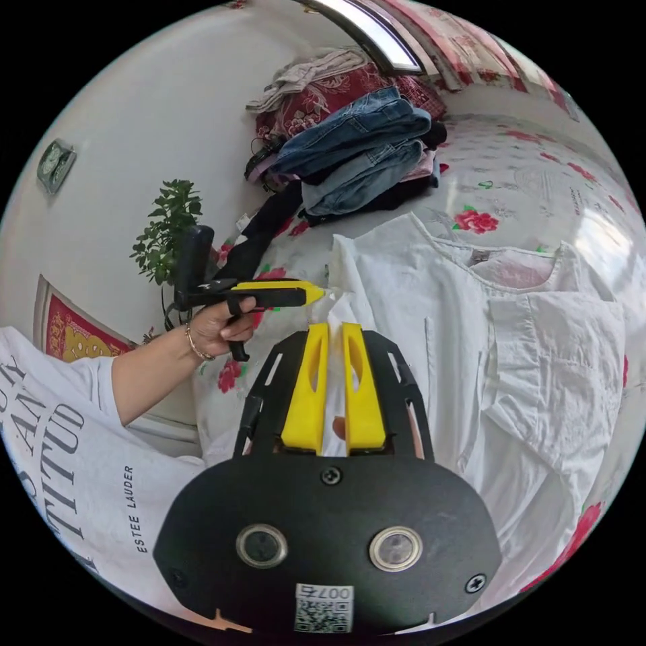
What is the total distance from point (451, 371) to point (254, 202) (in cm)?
163.1

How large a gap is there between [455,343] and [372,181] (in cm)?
47.8

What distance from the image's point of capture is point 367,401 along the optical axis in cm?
7.1

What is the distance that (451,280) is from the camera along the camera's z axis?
27.6 cm

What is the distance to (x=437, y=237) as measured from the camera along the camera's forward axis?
0.34 metres

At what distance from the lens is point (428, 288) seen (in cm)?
29.0

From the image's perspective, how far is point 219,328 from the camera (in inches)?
8.56

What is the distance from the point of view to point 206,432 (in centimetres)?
42.3

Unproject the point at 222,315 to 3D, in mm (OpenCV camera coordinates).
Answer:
(-115, -16, 205)

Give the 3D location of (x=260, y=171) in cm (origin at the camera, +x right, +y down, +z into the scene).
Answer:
(-39.7, -103.5, 95.4)

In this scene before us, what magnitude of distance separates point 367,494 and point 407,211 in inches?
23.05

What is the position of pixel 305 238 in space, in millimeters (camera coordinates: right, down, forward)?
(-55, -330, 643)

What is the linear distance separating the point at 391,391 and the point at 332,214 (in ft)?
2.14

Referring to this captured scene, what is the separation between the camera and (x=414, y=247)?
0.35 m

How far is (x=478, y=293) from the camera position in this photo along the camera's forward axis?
0.24 meters

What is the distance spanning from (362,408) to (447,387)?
0.21 meters

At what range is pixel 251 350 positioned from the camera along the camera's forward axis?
1.586 ft

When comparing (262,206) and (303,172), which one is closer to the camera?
(303,172)

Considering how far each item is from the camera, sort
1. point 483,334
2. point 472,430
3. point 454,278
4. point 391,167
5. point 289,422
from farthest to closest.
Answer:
1. point 391,167
2. point 454,278
3. point 483,334
4. point 472,430
5. point 289,422

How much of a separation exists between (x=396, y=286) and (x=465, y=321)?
0.14m

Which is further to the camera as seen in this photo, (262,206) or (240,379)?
(262,206)

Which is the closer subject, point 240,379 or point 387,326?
point 387,326

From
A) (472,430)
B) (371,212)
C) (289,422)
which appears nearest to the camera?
(289,422)
